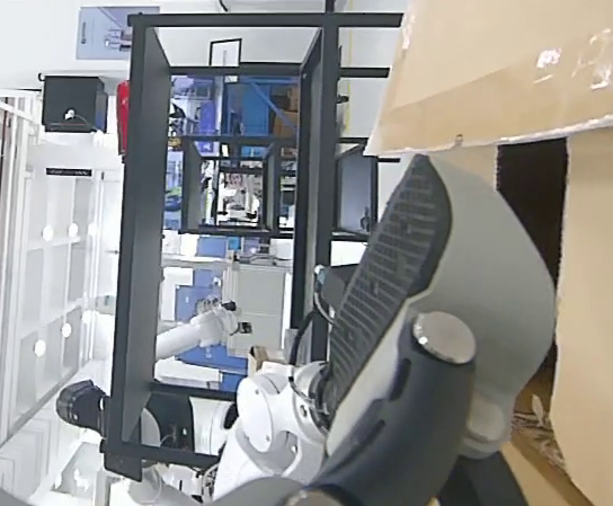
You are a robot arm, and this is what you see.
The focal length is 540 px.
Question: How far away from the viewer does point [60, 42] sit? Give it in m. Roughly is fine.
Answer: 3.45 metres

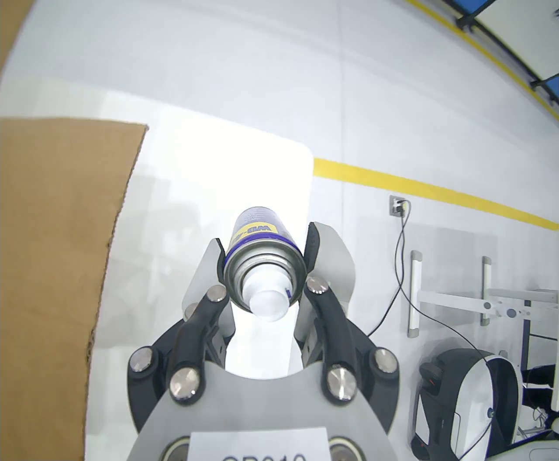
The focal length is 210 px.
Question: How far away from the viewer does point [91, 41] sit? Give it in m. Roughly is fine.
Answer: 0.79 metres

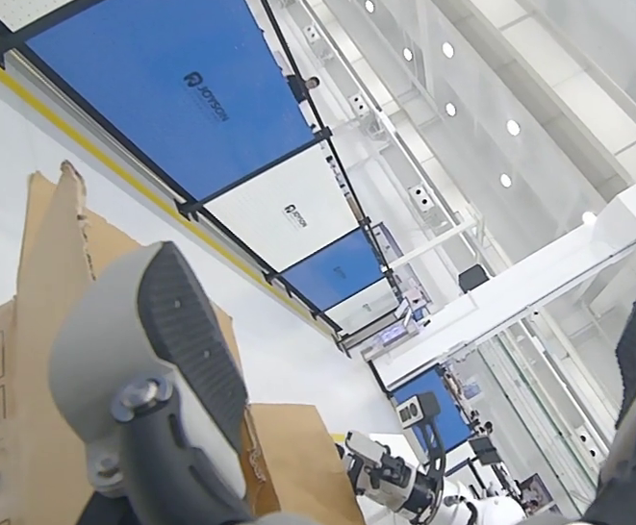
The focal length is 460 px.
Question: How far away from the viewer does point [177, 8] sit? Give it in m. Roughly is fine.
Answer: 2.27 metres

